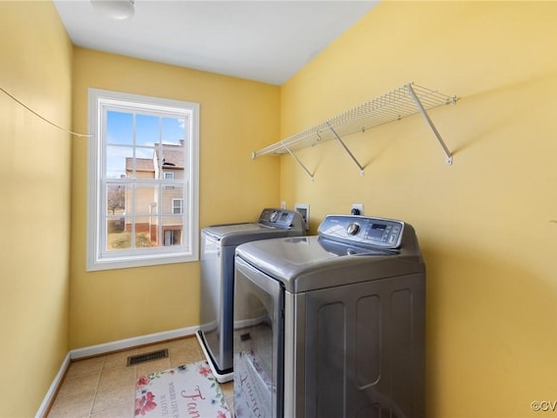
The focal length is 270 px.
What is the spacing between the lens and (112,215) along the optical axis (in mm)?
2421

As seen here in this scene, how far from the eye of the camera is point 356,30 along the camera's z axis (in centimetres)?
185

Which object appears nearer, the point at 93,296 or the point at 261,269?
the point at 261,269

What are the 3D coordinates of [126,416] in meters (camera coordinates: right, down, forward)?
(-0.92, 1.26, 1.66)

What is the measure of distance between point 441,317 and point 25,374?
209 cm

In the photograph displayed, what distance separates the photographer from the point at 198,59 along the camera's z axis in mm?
2382

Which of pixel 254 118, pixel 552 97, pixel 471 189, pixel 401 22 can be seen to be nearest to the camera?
pixel 552 97

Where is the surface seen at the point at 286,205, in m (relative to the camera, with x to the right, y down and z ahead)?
(0.08, -0.03, 2.78)

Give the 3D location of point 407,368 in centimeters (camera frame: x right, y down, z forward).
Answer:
(57, 70, 121)

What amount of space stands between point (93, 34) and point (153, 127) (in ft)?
2.56

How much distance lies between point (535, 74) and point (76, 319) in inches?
125

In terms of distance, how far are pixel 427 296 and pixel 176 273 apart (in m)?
2.09

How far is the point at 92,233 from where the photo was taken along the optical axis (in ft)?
7.38

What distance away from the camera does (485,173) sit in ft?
3.66

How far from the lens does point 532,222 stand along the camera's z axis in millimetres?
982

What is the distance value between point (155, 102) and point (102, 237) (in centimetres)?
128

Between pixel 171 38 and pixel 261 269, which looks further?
pixel 171 38

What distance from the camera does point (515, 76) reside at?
1.03 m

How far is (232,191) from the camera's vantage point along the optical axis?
2742mm

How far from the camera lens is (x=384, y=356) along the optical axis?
44.9 inches

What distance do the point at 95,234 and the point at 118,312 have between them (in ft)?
2.31

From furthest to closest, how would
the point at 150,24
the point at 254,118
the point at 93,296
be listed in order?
the point at 254,118 → the point at 93,296 → the point at 150,24

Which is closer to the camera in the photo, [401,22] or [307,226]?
[401,22]
